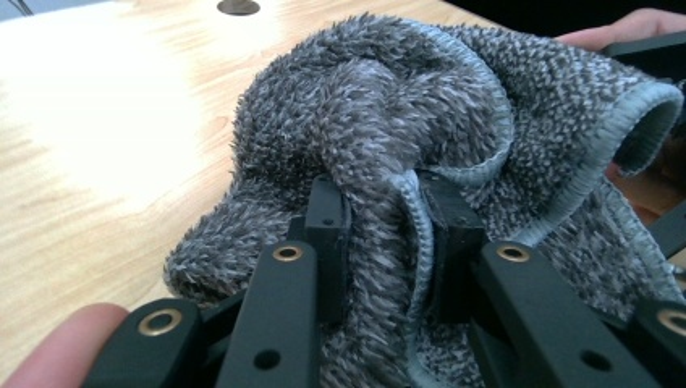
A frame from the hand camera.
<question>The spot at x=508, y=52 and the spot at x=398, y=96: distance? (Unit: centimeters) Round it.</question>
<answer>4 cm</answer>
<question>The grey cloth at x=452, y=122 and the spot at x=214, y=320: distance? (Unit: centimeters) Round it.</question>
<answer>8 cm</answer>
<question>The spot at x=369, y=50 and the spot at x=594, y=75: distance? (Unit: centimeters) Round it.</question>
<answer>6 cm</answer>
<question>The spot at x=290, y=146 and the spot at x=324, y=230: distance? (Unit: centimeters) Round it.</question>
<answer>4 cm</answer>
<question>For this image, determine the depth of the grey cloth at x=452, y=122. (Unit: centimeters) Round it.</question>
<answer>10 cm</answer>
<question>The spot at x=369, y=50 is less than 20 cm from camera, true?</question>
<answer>yep</answer>
